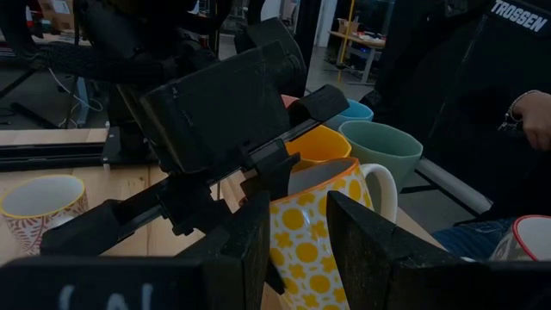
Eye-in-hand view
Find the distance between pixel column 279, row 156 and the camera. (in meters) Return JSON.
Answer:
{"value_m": 0.170}
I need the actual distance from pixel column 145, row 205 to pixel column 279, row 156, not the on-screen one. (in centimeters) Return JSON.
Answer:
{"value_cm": 8.2}
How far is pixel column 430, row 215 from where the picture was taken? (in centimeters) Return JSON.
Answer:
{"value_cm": 207.2}
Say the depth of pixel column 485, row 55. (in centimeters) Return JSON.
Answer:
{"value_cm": 206.4}
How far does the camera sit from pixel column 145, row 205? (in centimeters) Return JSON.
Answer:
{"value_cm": 15.8}
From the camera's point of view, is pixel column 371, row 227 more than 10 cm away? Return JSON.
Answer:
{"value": false}
